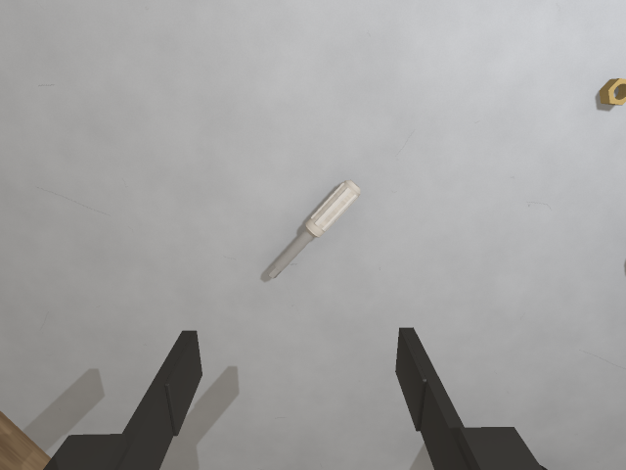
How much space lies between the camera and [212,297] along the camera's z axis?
30.0 cm

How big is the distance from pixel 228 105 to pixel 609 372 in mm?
421

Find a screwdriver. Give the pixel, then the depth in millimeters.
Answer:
[319,222], 260 millimeters

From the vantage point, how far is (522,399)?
13.47 inches

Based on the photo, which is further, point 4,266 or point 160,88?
point 4,266

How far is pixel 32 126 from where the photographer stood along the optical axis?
25.1cm

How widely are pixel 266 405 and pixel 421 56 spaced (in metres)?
0.334

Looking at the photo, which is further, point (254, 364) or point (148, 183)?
point (254, 364)

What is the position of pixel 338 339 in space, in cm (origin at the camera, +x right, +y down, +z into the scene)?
(2.4, 9.6, 31.6)

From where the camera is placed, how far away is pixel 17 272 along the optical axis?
29.1cm

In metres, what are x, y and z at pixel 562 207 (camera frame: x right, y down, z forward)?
(0.199, -0.022, 0.274)

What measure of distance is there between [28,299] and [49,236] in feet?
0.219

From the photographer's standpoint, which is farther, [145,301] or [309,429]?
[309,429]

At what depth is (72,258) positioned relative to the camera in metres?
0.287

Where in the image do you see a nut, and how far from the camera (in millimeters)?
(609, 90), 237 millimeters

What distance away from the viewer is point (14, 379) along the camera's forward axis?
33.0cm

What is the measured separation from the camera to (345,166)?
262 mm

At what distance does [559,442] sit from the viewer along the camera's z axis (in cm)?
36.2

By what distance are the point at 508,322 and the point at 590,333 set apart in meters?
0.079
